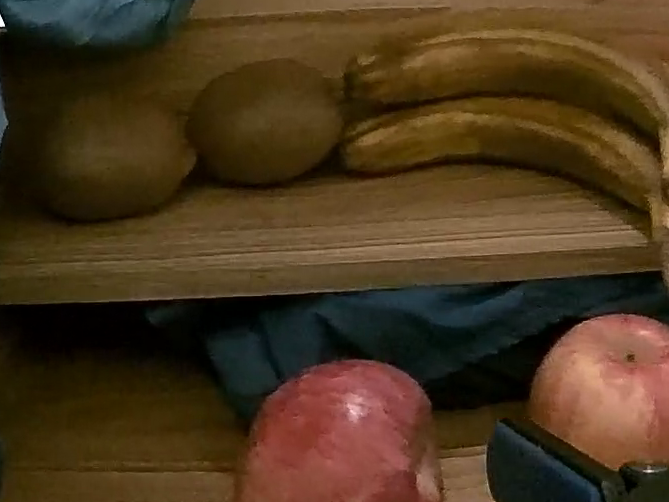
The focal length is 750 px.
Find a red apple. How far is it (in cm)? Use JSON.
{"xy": [617, 390], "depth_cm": 20.1}
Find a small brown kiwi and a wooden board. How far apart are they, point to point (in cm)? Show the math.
Small brown kiwi: pixel (262, 124), depth ≈ 29.1 cm
Wooden board: pixel (212, 245), depth ≈ 27.2 cm
Offset across the image ≈ 5.1 cm
Depth offset = 29.1 − 27.2 = 1.9 cm
Total distance = √(offset across the image² + depth offset²) = √(5.1² + 1.9²) = 5.4 cm
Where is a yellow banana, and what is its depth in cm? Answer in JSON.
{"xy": [567, 142], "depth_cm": 28.4}
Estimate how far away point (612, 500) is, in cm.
9.2
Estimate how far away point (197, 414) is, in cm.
28.3
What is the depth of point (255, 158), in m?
0.294
